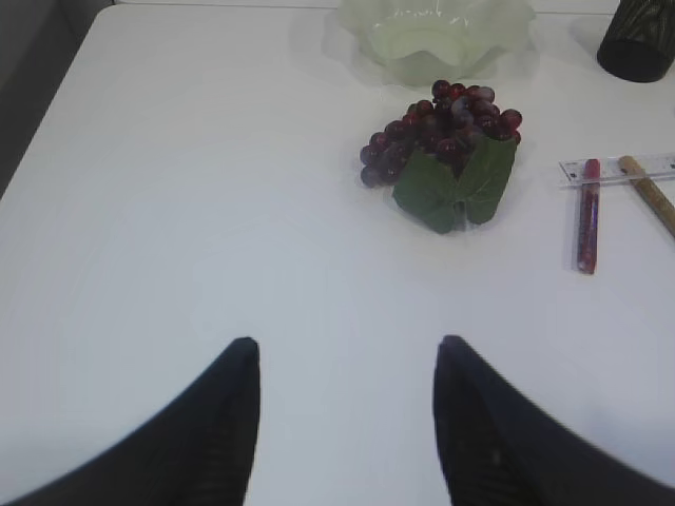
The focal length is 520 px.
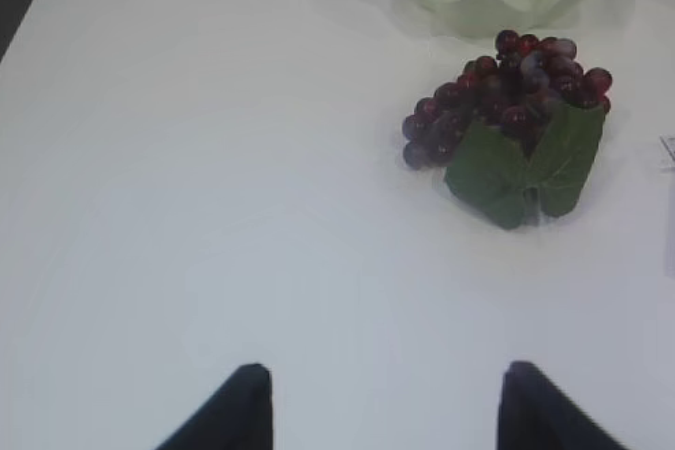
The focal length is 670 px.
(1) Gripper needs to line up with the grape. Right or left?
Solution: Right
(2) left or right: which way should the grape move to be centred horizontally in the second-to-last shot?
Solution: Left
